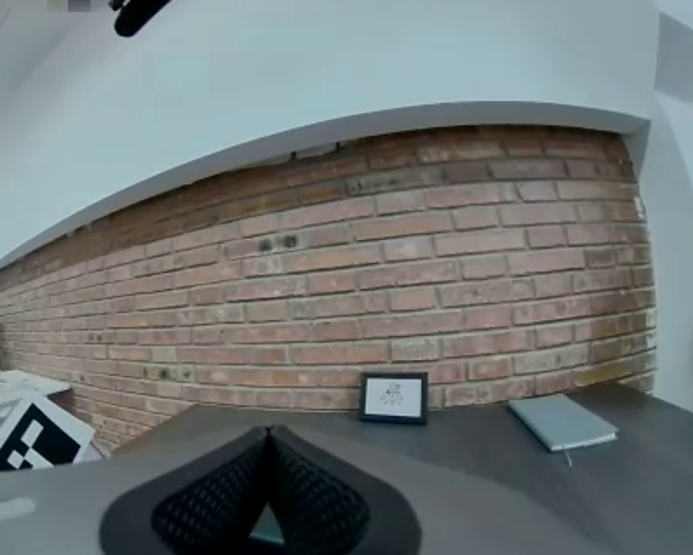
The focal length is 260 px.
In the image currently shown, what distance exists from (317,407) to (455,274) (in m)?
0.457

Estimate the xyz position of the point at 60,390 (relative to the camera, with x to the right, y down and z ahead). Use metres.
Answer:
(-1.127, 0.460, 0.595)

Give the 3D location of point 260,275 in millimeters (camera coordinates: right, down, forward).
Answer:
(-218, -6, 647)

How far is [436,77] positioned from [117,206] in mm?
959

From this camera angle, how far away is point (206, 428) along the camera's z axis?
1.598ft

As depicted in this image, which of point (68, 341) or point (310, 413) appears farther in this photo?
point (68, 341)

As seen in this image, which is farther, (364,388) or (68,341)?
(68,341)

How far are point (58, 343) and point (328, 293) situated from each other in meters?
1.211

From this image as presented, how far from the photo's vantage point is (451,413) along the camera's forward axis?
1.834 ft

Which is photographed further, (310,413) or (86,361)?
(86,361)

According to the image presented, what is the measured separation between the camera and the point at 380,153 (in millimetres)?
648

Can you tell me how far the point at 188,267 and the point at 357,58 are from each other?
2.292 feet

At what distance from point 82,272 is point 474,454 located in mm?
1318

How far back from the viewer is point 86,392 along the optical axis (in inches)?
25.62

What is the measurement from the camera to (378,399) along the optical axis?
567 millimetres

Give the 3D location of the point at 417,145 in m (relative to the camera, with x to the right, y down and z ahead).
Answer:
(0.185, -0.326, 0.642)

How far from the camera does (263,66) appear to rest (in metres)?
0.549

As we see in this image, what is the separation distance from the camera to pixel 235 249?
2.154 feet

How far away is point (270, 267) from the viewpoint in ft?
2.121

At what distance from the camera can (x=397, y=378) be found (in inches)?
22.75

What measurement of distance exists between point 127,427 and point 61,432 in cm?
89.7
